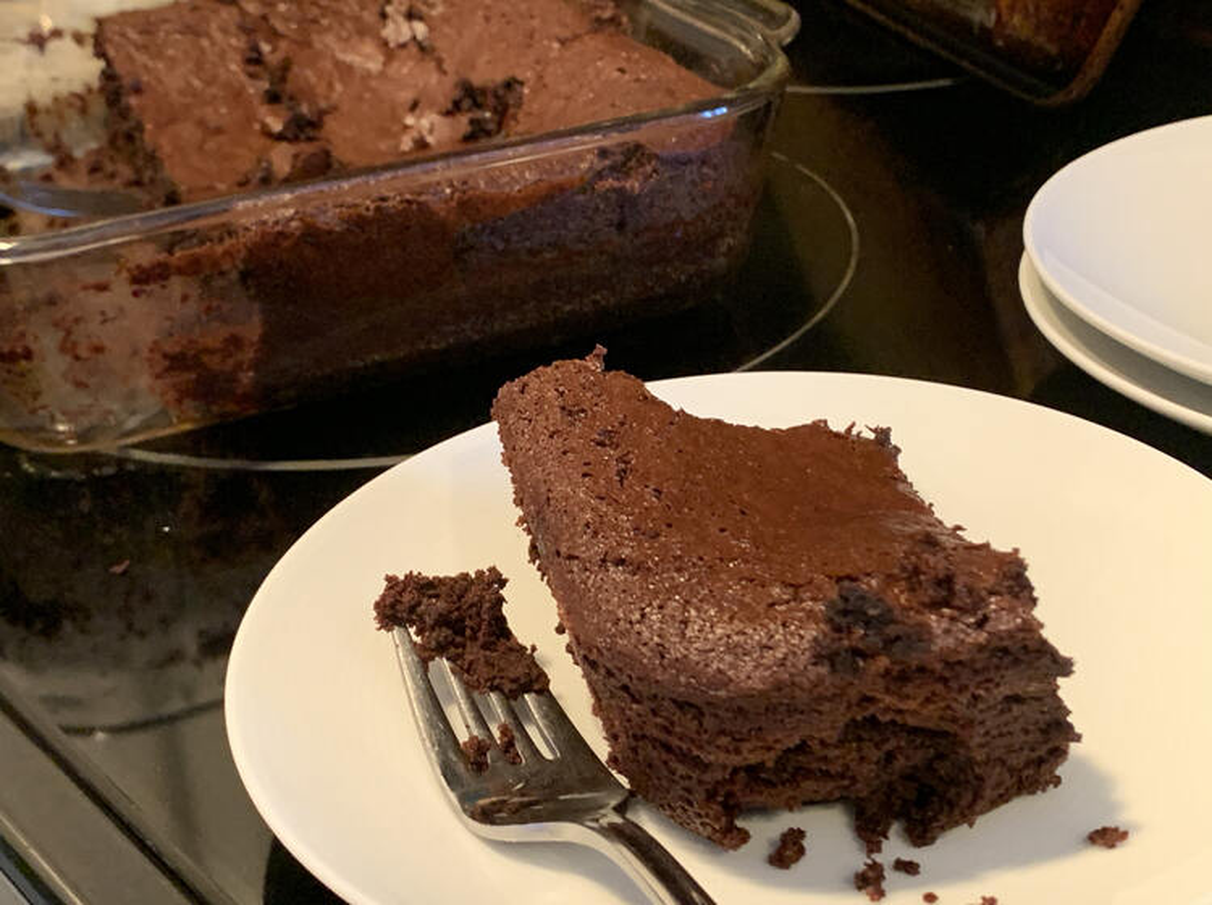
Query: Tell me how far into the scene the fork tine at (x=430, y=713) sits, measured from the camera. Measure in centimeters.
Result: roughly 29.6 centimeters
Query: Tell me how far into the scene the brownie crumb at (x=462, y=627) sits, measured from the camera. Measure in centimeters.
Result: roughly 31.2 centimeters
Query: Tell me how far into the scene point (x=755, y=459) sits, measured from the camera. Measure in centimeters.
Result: roughly 30.8 centimeters
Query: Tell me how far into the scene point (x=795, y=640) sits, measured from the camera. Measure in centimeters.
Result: roughly 27.1 centimeters
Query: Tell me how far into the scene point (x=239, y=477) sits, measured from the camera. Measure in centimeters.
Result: roughly 39.5 centimeters
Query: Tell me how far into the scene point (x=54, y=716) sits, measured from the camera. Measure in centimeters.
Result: roughly 32.9 centimeters
